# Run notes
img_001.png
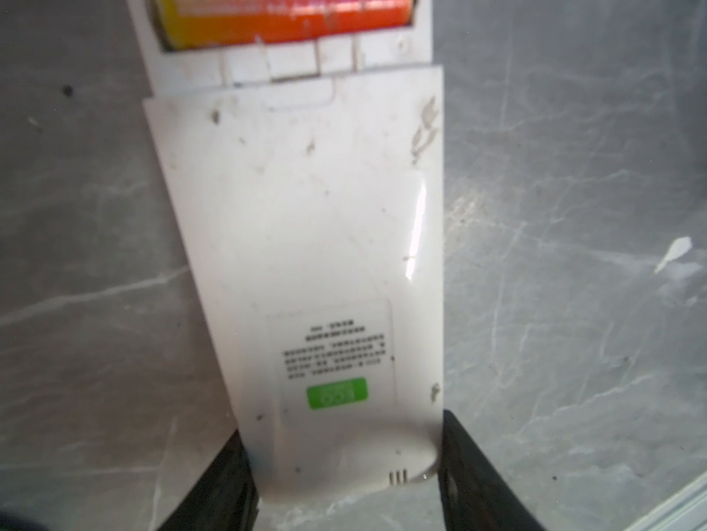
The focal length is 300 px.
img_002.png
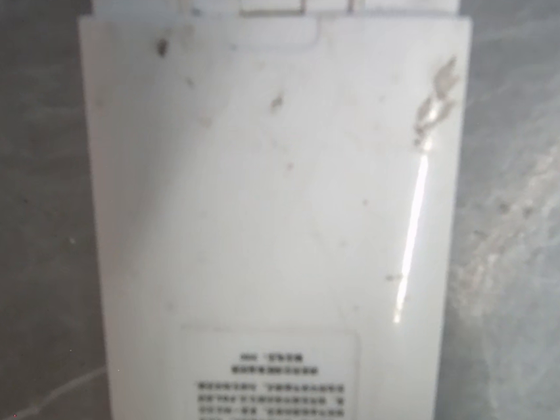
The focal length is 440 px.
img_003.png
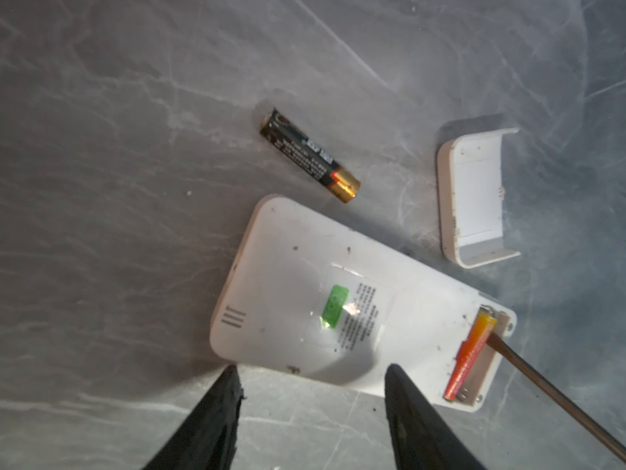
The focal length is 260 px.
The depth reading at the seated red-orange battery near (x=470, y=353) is 12.1 cm.
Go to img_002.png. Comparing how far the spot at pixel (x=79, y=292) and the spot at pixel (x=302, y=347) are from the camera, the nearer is the spot at pixel (x=302, y=347).
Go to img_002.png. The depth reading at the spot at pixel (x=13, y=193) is 8.9 cm.
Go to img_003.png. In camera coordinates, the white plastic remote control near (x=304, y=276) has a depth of 9.4 cm.
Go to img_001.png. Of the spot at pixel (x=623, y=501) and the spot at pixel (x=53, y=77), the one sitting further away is the spot at pixel (x=623, y=501).
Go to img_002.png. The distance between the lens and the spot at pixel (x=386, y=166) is 6.6 cm.
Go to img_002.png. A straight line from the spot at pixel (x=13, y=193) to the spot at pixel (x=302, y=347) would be 6.4 cm long.
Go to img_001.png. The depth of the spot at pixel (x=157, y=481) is 9.9 cm.
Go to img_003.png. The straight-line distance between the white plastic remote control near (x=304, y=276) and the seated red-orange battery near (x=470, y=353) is 8.8 cm.
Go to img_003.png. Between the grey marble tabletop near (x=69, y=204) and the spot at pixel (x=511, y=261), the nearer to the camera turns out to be the grey marble tabletop near (x=69, y=204).
